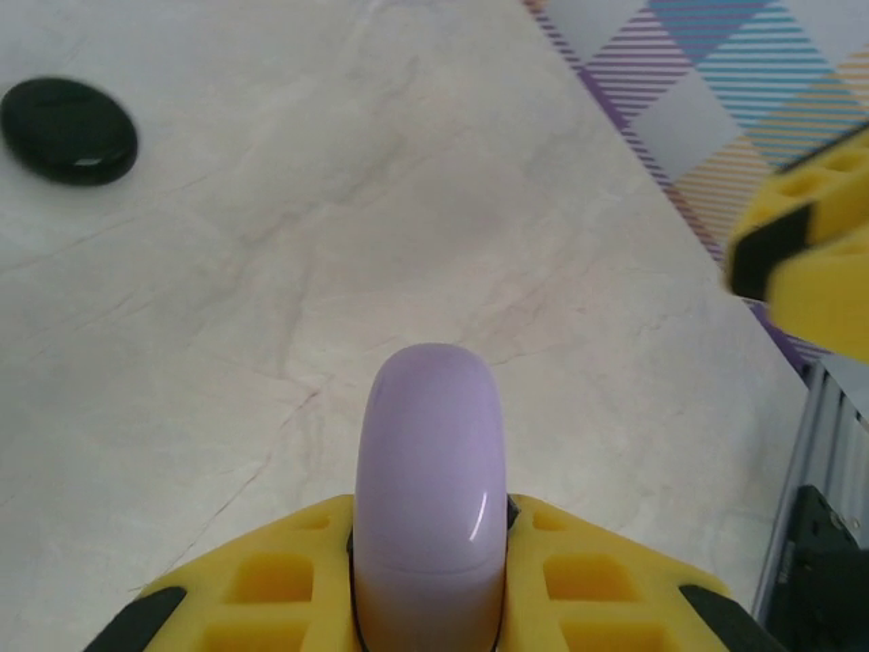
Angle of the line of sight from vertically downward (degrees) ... 44
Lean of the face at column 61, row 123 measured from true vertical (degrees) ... 88
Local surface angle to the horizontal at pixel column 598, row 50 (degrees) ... 88
